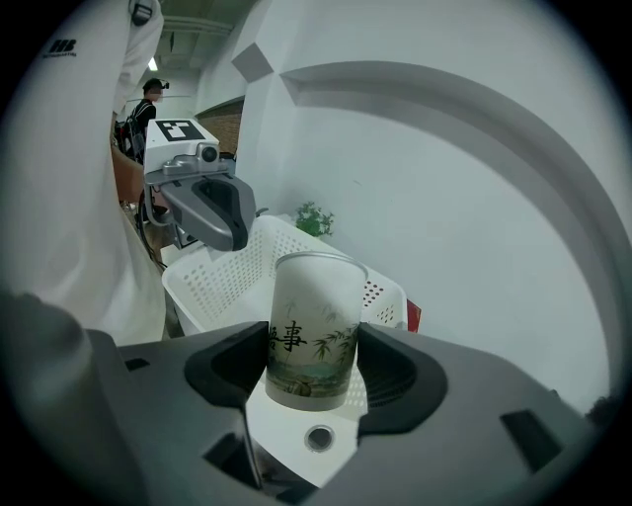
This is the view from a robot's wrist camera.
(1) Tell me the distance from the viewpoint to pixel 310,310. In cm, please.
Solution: 7.5 cm or so.
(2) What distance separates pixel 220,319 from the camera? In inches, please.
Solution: Estimated at 12.5 in.
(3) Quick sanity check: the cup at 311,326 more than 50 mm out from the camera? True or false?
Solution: true
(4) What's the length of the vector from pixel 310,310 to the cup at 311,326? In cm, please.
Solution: Estimated: 0.8 cm.
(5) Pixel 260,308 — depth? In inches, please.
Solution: Looks like 14.5 in.
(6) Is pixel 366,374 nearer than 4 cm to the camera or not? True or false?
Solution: false
